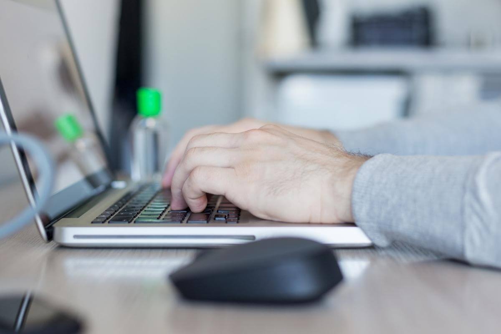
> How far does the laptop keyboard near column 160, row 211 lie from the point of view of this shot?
62.1 centimeters.
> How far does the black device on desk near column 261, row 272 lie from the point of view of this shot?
45.4 centimeters.
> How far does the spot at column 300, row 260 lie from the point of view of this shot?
45.3 centimeters.
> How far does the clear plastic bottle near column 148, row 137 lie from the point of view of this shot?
99.2 centimeters.
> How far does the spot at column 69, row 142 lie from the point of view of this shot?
74.6 centimeters.
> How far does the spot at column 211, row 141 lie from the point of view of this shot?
61.6 centimeters.
